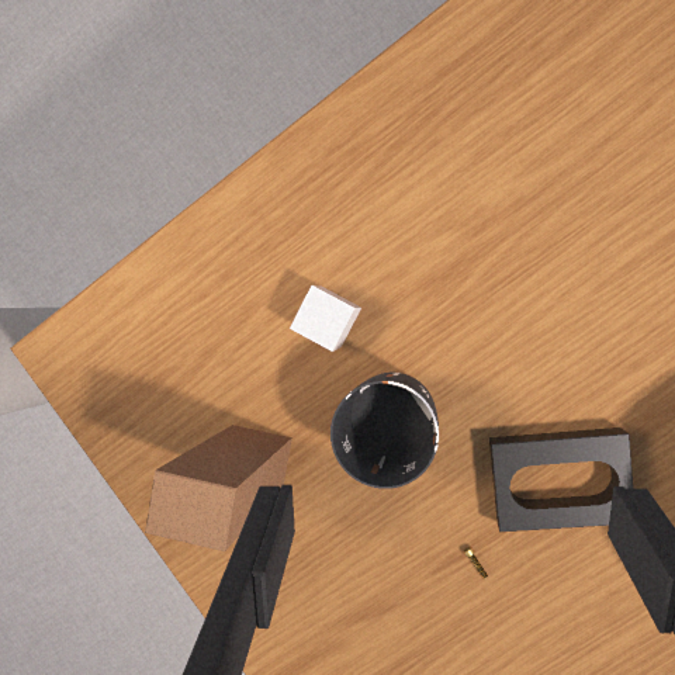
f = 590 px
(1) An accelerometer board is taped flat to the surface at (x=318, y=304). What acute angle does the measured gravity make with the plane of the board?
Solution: 90 deg
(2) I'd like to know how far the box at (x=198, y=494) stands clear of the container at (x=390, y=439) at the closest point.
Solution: 3.8 cm
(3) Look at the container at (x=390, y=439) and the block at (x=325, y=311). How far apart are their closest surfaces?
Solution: 2.6 cm
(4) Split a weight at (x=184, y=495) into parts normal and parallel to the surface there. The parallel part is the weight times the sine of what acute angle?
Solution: 0 deg
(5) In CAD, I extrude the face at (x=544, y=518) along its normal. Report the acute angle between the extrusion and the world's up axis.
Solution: 0 deg
